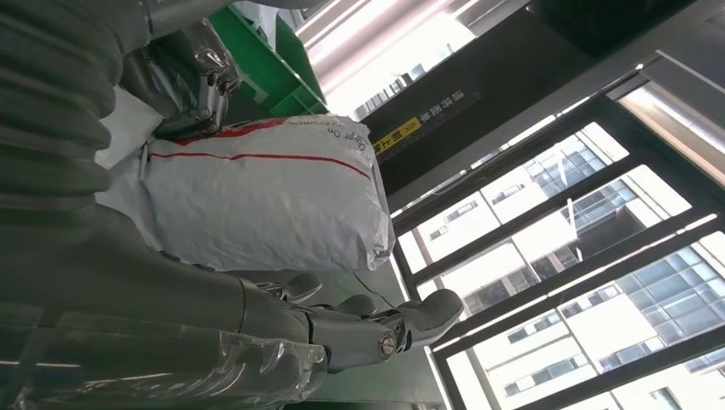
<question>I need the actual distance from the point at (388, 172) to the point at (388, 177), not the on-screen one. In centimetres, please. Leave out the unit.</question>
<answer>0.5</answer>
<question>quick q: the point at (388, 172) under 20 cm from the cam?</question>
<answer>No</answer>
<question>Tell me how far into the scene the point at (388, 177) sits, measured from the camera. In centimetres, please. Leave out the unit.</question>
<answer>45.0</answer>
